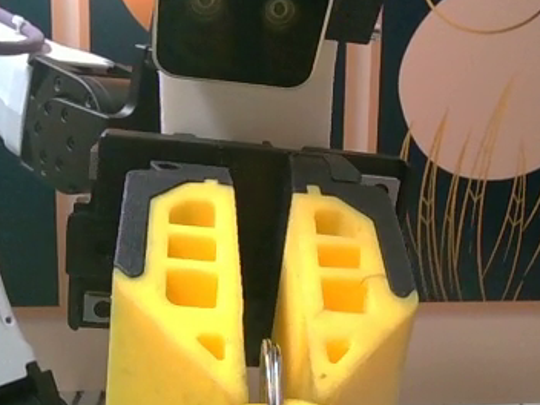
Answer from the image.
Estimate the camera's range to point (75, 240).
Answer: 17.1 cm.
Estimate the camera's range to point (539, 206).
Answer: 79.6 cm.
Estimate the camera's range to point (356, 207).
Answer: 15.1 cm.
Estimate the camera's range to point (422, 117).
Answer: 76.7 cm.
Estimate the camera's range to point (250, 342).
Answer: 17.9 cm.
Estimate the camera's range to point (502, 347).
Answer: 80.6 cm.
